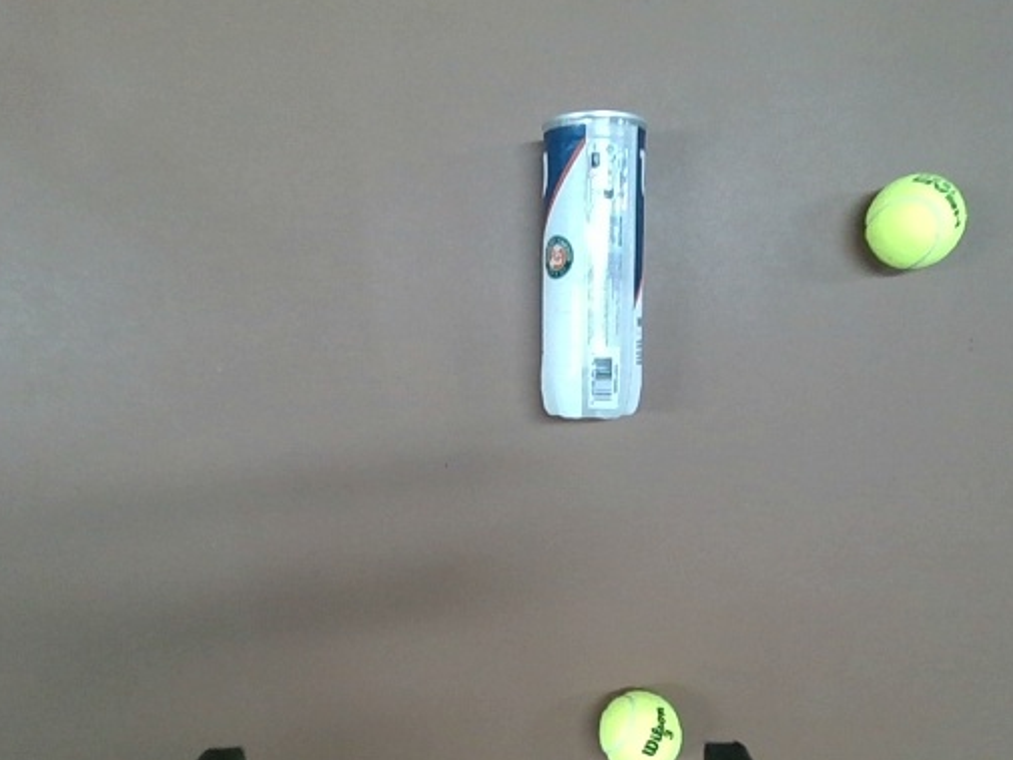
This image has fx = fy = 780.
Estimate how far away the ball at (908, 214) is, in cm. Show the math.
True size: about 6.4 cm
Endpoints: (883, 189), (947, 253)
Size in pixels = sqrt((947 - 883)^2 + (253 - 189)^2) = 91 px
Distance = focal length * true size / size in pixels = 780 * 6.4 / 91 = 54.9 cm
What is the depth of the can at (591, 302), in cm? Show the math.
True size: about 21.0 cm
Endpoints: (590, 418), (595, 111)
Size in pixels = sqrt((595 - 590)^2 + (418 - 111)^2) = 307 px
Distance = focal length * true size / size in pixels = 780 * 21.0 / 307 = 53.4 cm
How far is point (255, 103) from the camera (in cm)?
58.4
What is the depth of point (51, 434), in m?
0.636
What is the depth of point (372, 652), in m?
0.672
